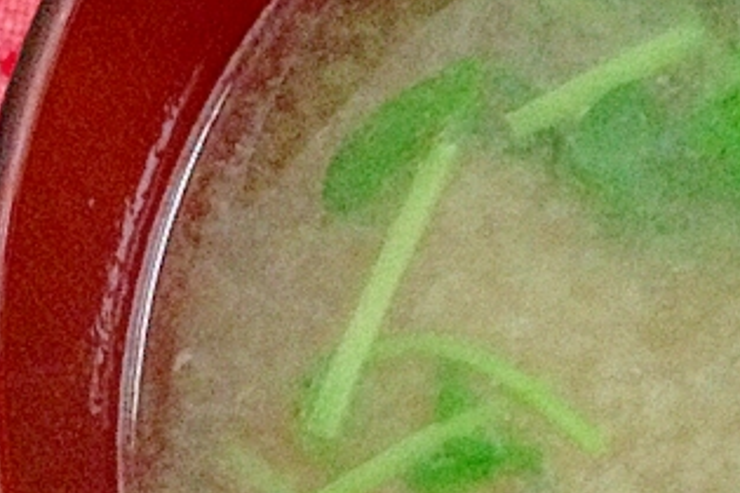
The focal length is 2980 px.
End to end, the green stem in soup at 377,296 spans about 0.8 inches.
